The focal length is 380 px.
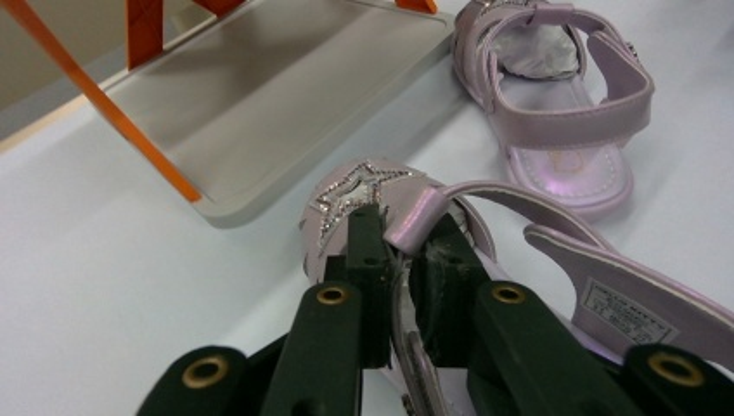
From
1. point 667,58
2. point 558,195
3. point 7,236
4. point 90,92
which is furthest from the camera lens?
point 7,236

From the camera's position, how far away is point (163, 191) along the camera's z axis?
0.839 feet

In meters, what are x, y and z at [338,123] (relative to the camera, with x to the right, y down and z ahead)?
(-0.019, -0.055, 0.245)

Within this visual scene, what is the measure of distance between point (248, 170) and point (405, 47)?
0.506 ft

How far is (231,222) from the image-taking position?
21.8cm

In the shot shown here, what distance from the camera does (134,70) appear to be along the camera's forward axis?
36.1cm

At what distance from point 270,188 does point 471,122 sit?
0.130 metres

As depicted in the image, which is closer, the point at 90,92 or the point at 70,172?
the point at 90,92

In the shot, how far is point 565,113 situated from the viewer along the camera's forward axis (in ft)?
0.456

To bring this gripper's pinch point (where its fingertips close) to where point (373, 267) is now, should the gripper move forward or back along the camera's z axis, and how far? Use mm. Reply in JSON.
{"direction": "back", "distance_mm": 35}

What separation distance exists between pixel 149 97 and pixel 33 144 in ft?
0.382

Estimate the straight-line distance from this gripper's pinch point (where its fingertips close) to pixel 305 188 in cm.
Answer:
12.6

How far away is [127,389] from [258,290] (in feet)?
0.238

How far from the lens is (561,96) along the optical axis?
21.2 cm

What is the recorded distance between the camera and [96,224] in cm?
24.9

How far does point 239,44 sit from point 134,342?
0.281 meters

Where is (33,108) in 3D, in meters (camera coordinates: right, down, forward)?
(-1.130, -0.339, 1.264)

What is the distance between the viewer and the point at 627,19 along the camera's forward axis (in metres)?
0.268

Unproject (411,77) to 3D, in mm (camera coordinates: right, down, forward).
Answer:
(32, -94, 268)

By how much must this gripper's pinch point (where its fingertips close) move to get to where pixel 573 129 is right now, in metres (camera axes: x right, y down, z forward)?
(0.069, -0.037, 0.028)

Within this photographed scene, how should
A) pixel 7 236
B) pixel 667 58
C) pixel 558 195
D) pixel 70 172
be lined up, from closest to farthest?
pixel 558 195 < pixel 667 58 < pixel 7 236 < pixel 70 172

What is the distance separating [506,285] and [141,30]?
41.6cm

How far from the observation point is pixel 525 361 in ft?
0.174

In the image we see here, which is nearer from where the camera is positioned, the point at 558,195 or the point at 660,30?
the point at 558,195

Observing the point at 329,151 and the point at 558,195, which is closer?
the point at 558,195

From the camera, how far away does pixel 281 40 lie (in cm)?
34.2

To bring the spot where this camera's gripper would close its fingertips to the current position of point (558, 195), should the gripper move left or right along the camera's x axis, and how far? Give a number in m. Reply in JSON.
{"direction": "right", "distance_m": 0.078}
